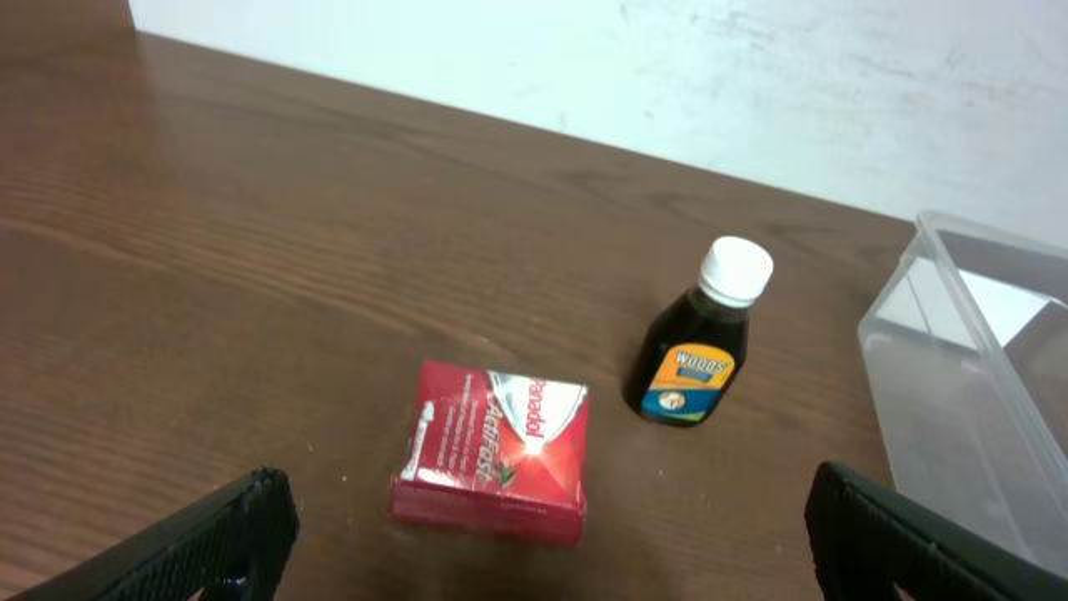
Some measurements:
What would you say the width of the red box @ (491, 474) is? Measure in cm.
Around 7.5 cm across.
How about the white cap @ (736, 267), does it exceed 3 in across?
No.
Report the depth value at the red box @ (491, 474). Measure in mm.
It's 232 mm away.
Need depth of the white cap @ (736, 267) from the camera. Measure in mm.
250 mm or so.
